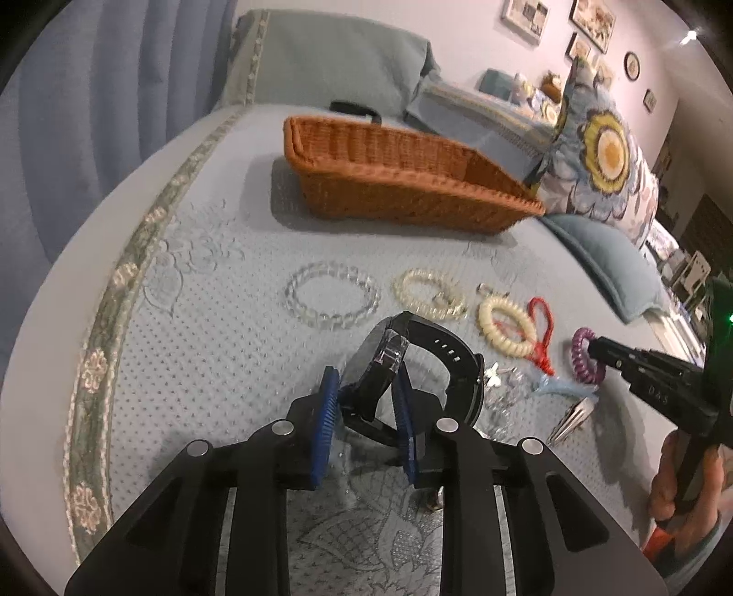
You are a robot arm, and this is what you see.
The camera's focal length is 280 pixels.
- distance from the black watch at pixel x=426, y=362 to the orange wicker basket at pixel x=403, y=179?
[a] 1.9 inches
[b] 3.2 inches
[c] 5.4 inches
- c
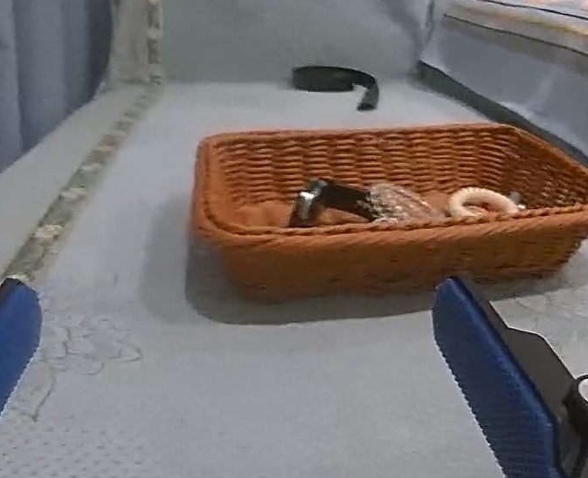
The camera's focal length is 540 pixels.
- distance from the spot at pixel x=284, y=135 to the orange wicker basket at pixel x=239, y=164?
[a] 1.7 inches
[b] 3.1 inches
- a
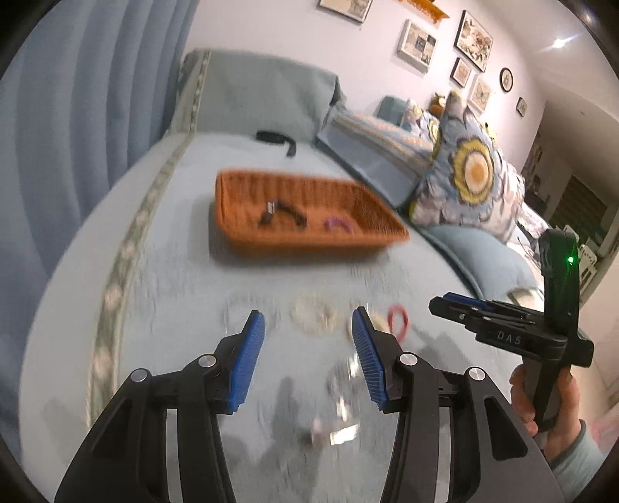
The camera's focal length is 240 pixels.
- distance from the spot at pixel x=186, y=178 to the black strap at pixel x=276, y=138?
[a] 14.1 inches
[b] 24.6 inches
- b
